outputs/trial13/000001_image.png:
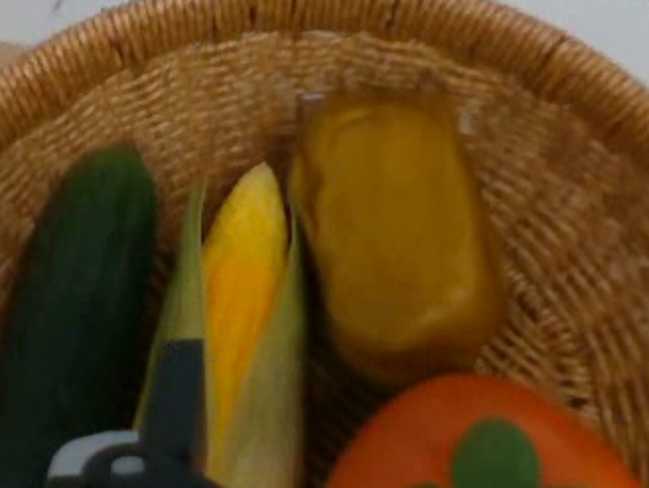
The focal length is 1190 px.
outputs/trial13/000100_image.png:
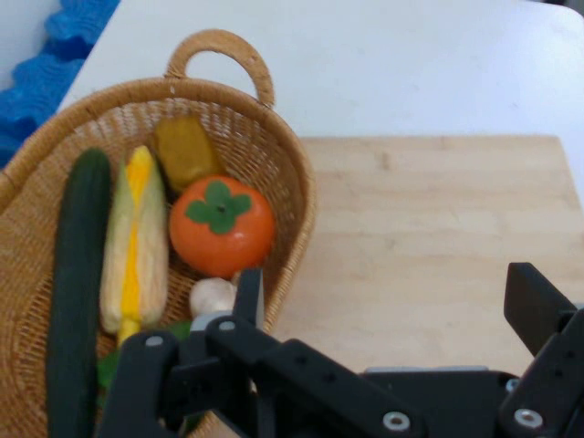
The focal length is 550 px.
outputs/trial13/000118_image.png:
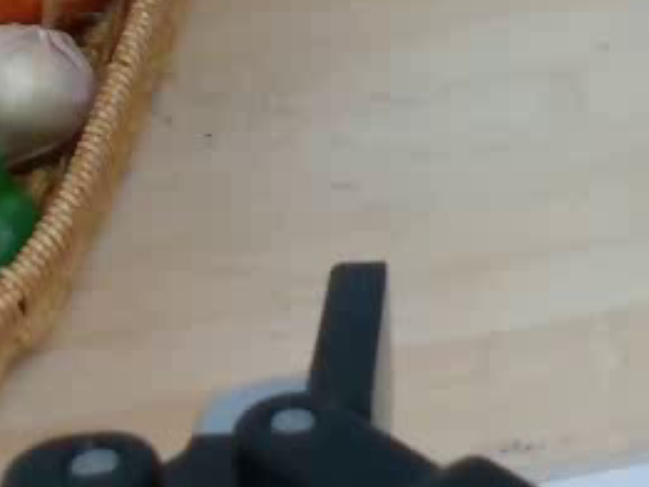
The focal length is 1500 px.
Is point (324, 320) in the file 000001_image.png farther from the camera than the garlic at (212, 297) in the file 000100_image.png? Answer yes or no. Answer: No
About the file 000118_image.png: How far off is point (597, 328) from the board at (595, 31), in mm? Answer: 121 mm
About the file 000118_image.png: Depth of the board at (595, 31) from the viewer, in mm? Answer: 536 mm
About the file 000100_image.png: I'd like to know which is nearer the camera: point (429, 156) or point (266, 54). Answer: Point (429, 156)
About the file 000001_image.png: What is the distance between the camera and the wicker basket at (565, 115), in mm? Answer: 364 mm
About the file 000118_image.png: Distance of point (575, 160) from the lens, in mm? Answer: 510 mm
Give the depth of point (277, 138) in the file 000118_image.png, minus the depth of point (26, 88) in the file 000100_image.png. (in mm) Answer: -205 mm
